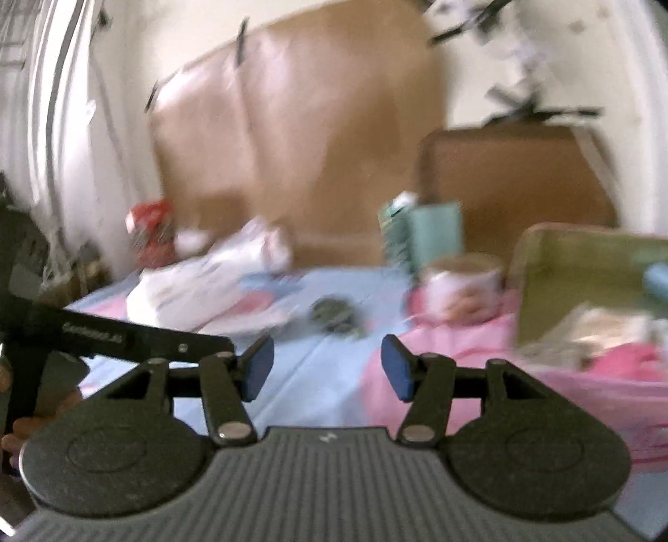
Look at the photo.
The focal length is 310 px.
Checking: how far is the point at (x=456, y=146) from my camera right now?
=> 46.0 centimetres.
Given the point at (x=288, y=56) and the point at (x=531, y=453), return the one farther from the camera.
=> The point at (x=288, y=56).
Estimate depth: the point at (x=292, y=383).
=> 25.1 centimetres.
